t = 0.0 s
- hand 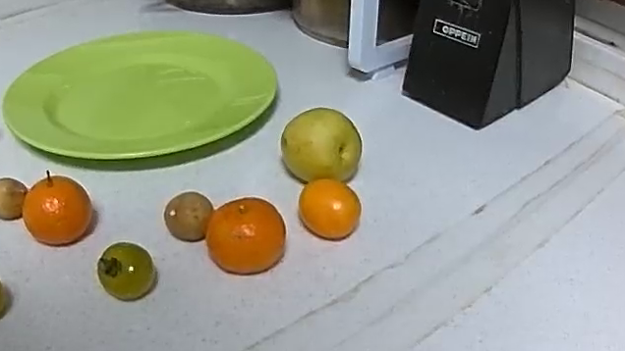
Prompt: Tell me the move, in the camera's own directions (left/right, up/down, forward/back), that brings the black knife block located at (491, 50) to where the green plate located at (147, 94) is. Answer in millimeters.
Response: 264 to the left, 25 down, 82 forward

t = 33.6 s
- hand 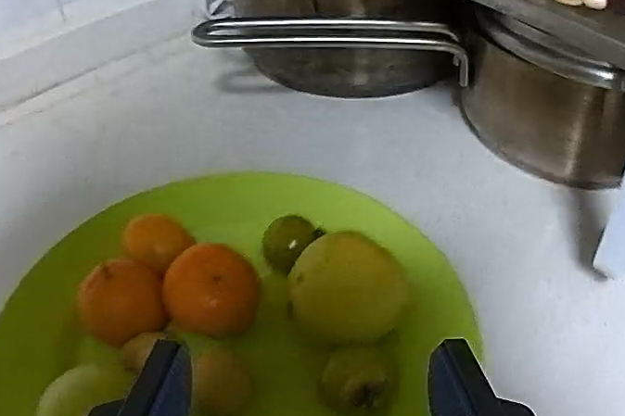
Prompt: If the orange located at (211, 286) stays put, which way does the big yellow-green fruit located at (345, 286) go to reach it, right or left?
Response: left

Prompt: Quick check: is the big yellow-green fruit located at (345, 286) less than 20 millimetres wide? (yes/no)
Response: no

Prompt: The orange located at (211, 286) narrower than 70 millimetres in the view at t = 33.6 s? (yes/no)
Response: yes

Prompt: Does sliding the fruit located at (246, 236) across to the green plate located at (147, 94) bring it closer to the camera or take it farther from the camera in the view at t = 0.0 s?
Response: farther

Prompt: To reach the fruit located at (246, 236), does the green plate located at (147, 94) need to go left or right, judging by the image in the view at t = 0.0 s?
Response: right

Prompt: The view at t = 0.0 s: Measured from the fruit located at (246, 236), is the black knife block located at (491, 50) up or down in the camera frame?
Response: up

